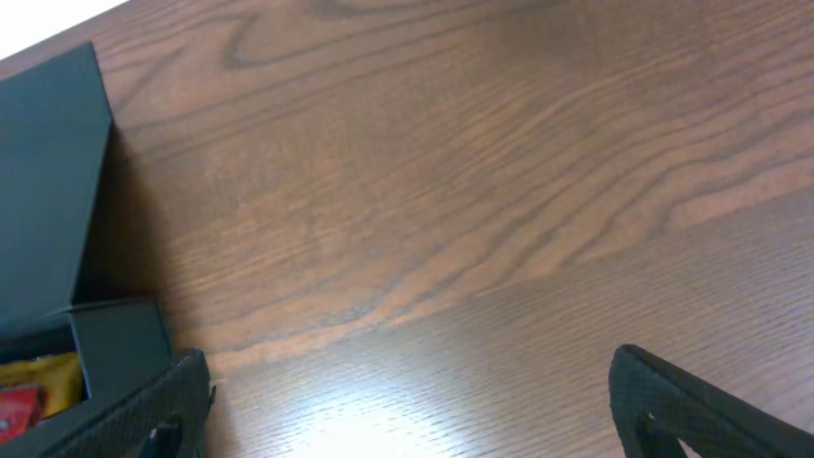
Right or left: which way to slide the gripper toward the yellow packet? left
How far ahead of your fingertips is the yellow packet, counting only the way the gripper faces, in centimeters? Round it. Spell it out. nineteen centimetres
